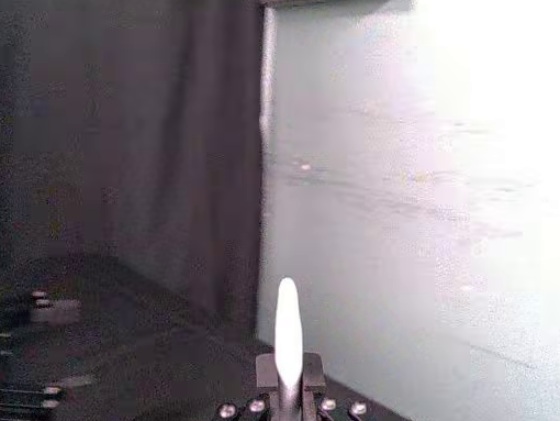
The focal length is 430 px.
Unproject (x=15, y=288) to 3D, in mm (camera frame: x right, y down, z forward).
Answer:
(-403, 119, 639)

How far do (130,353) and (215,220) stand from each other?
1.366 ft

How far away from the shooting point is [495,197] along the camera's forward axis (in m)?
0.638

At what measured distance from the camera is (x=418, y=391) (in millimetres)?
761

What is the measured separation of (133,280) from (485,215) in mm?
559

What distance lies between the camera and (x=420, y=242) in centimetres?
71.8

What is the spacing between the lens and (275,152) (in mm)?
878

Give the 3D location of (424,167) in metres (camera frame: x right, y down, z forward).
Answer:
(0.228, -0.068, 0.695)

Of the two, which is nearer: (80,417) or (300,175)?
(80,417)

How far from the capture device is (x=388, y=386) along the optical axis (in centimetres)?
79.6

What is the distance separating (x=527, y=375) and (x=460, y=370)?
0.312 feet

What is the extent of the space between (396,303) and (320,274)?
15.9 centimetres

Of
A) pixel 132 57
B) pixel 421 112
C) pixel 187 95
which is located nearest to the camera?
pixel 421 112

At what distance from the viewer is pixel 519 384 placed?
2.157ft

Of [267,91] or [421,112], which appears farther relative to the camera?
[267,91]

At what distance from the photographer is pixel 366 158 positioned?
755 millimetres

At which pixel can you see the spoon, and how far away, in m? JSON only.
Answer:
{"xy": [287, 338], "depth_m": 0.153}

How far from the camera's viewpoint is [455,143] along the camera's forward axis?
661 mm
